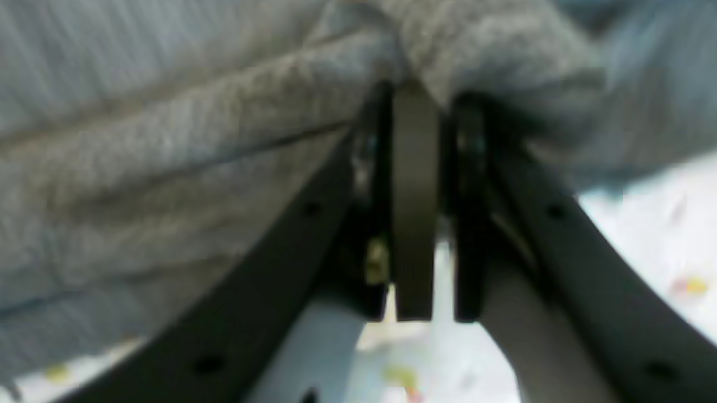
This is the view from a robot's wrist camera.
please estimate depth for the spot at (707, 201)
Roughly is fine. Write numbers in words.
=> sixteen centimetres
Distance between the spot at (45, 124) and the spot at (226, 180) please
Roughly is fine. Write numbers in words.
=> five centimetres
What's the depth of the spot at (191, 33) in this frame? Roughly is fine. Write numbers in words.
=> sixteen centimetres
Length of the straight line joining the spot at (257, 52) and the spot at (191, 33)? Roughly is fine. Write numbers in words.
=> two centimetres
